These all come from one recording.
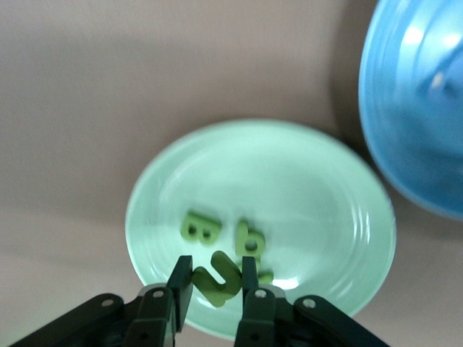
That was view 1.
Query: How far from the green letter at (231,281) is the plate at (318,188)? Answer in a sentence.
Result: A string stretched from the plate at (318,188) to the green letter at (231,281) would measure 3.9 inches.
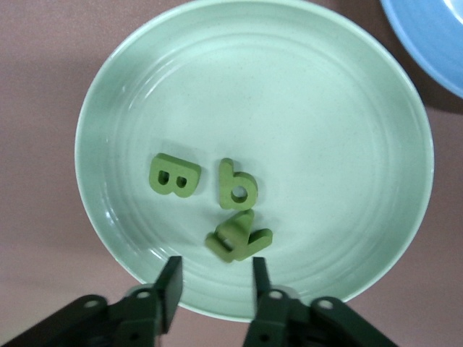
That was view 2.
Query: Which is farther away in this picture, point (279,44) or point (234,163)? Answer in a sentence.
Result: Measured from the camera, the farther of point (279,44) and point (234,163) is point (234,163).
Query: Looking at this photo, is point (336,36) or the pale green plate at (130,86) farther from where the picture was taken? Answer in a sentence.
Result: Between the pale green plate at (130,86) and point (336,36), the one that lies farther from the camera is the pale green plate at (130,86).
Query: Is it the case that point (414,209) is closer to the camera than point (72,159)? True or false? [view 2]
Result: True
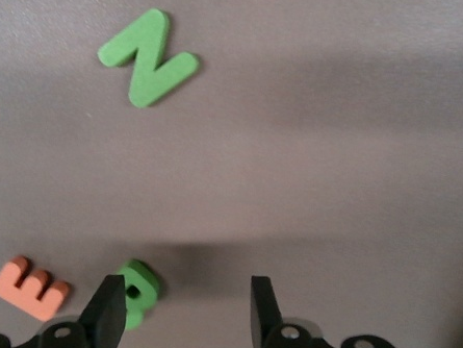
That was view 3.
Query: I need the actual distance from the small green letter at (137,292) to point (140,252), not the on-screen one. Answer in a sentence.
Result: The distance from the small green letter at (137,292) to point (140,252) is 0.8 inches.
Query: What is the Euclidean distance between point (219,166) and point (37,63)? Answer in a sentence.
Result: Point (219,166) and point (37,63) are 3.5 inches apart.
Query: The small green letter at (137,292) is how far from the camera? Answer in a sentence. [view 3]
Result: The distance between the lens and the small green letter at (137,292) is 7.6 inches.
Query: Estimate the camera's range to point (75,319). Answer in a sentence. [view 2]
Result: Point (75,319) has a depth from the camera of 3.9 inches.
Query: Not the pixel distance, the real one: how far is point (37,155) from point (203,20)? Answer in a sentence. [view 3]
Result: The distance of point (37,155) from point (203,20) is about 3.8 inches.
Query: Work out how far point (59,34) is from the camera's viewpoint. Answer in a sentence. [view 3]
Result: Measured from the camera, point (59,34) is 6.4 inches away.
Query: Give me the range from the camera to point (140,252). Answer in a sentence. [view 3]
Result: Relative to the camera, point (140,252) sits at a depth of 7.5 inches.
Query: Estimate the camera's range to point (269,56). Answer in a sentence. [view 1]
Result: Point (269,56) appears at a camera distance of 7.1 inches.
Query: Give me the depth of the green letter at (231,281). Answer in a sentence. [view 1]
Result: The distance between the lens and the green letter at (231,281) is 5.9 inches.
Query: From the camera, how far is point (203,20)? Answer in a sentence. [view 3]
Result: The image puts point (203,20) at a depth of 6.4 inches.
